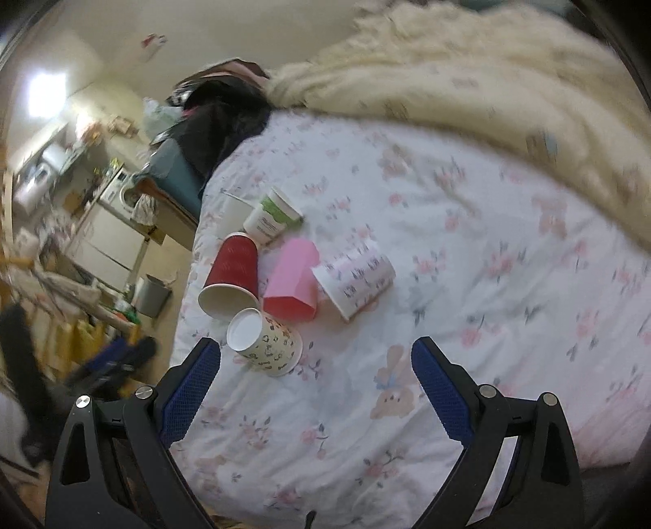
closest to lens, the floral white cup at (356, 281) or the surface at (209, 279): floral white cup at (356, 281)
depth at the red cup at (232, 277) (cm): 32.2
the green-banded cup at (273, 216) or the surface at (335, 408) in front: surface at (335, 408)
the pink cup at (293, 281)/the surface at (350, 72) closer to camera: pink cup at (293, 281)
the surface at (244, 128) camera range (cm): 89.4
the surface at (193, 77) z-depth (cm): 96.2
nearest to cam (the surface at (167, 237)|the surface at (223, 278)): surface at (223, 278)
